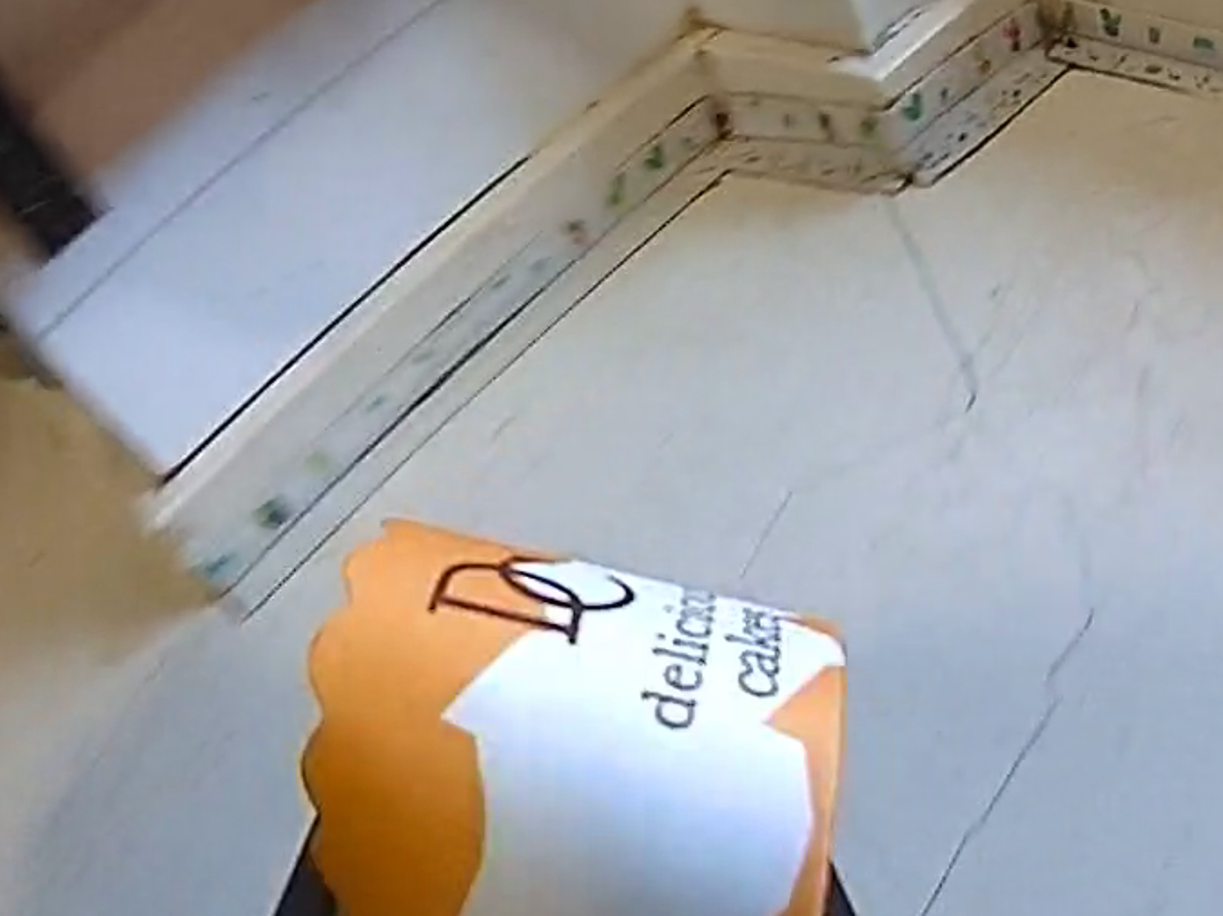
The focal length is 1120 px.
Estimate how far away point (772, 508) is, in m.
0.291
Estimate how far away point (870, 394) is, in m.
0.300
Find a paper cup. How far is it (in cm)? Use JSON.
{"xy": [572, 779], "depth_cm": 9.1}
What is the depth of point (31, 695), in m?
0.392
